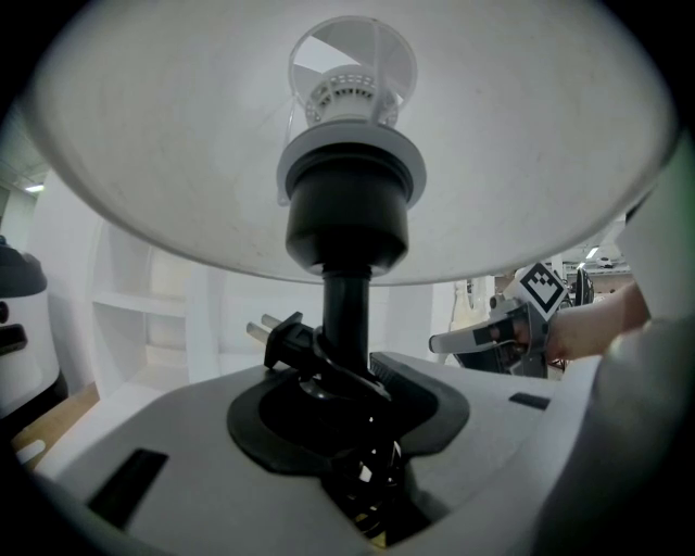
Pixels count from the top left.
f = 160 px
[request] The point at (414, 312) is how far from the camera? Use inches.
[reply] 25.0 inches
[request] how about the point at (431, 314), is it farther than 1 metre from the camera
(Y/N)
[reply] N
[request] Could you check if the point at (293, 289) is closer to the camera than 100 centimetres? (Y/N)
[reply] Y
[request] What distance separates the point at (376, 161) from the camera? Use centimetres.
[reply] 7.5 centimetres
